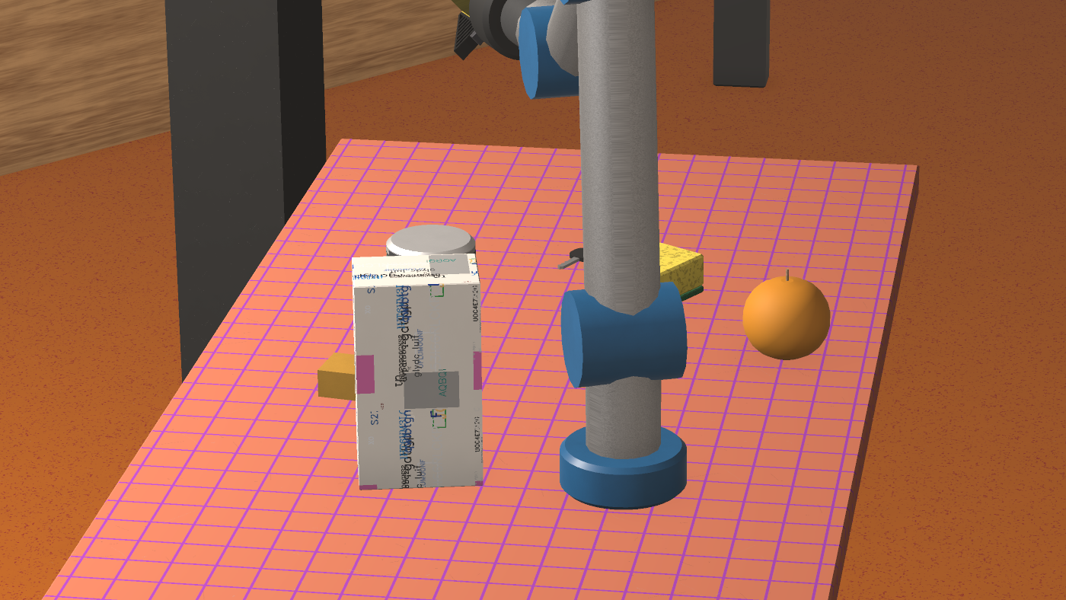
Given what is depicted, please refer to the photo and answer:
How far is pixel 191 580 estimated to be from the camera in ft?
9.017

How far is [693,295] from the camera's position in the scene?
10.735 feet

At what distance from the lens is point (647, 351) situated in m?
2.822

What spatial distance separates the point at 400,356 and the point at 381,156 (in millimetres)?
793

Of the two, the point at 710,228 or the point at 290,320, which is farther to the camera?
the point at 710,228

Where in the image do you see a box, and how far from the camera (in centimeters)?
[418,371], 286.3 centimeters

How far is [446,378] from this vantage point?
286.7 cm

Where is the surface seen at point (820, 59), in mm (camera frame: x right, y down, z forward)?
(494, -415, 6443)

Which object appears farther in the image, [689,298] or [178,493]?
[689,298]

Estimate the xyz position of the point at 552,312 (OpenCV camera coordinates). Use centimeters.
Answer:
(1.7, 1.1, 324.1)

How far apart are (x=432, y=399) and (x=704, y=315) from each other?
16.90 inches

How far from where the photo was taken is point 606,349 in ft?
9.236

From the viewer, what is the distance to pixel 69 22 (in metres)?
5.919

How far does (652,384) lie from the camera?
285.0 cm

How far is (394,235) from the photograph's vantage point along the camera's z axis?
3.106m

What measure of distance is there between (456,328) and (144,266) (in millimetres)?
2732

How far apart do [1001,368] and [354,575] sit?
98.76 inches

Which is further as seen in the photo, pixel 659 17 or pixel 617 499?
pixel 659 17
